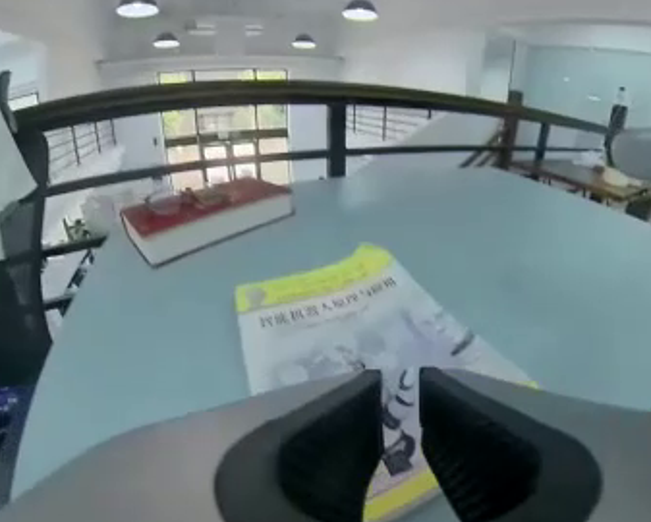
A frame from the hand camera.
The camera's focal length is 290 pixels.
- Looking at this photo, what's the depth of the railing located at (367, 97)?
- approx. 89.1 cm
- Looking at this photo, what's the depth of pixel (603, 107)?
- approx. 283.4 cm
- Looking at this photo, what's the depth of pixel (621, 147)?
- approx. 9.4 cm
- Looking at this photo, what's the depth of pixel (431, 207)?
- approx. 59.4 cm
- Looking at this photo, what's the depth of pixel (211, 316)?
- approx. 33.0 cm
